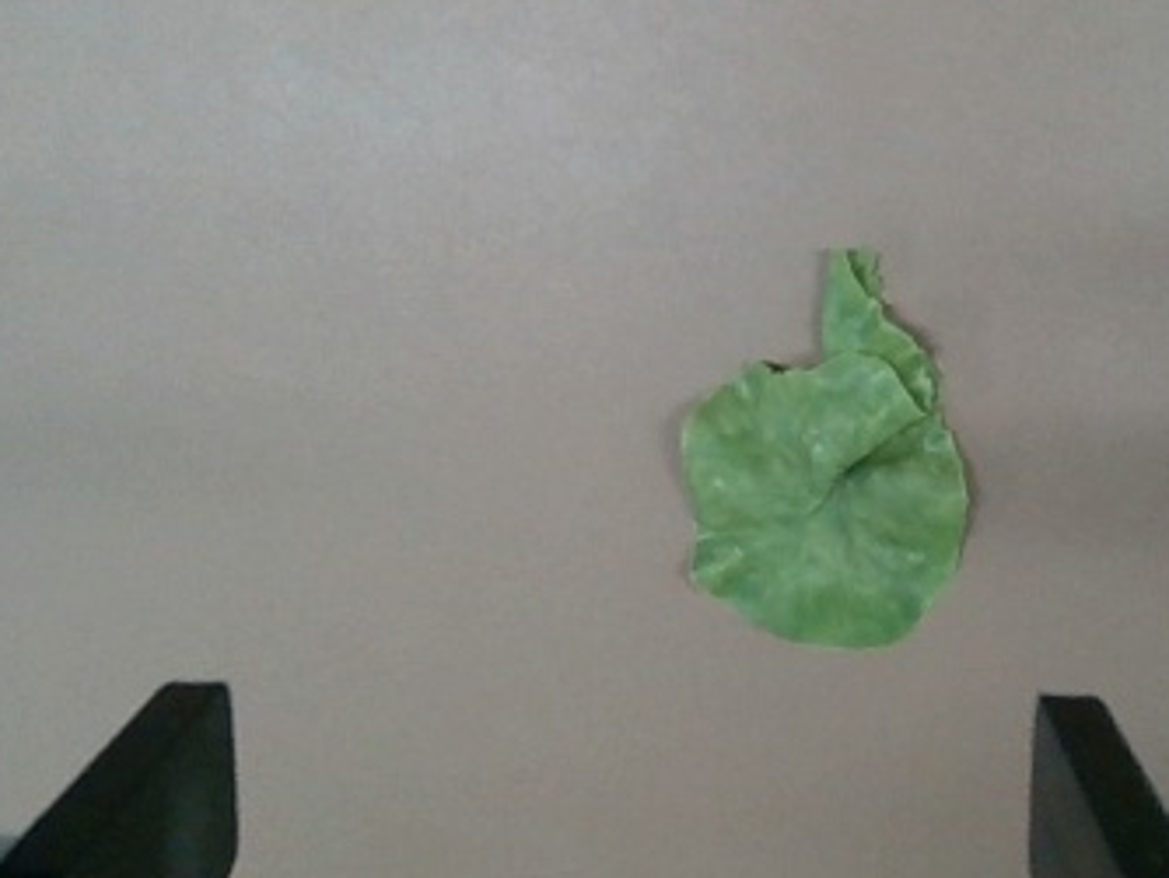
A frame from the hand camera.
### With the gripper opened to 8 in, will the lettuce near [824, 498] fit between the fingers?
Yes

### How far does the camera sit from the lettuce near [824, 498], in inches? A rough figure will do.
The depth is 19 in.

